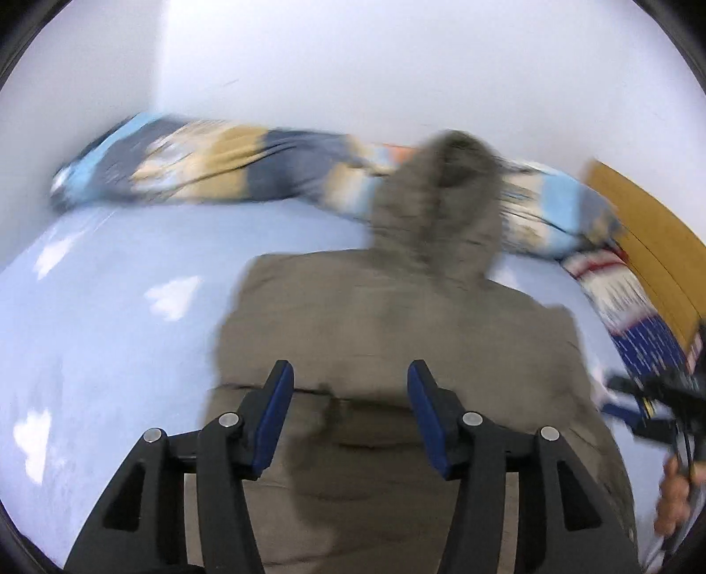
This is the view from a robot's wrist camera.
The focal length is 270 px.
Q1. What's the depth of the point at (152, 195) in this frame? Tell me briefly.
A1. Somewhere near 458 millimetres.

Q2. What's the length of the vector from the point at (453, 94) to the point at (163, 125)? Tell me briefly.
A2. Looks like 945 millimetres.

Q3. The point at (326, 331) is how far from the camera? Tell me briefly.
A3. I'd say 227 millimetres.

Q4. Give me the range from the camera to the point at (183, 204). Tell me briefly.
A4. That's 486 millimetres.

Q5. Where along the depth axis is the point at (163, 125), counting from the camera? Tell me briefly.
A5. Somewhere near 547 millimetres.

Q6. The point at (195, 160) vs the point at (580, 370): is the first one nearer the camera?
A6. No

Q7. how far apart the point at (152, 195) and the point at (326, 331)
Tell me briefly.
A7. Close to 538 millimetres.

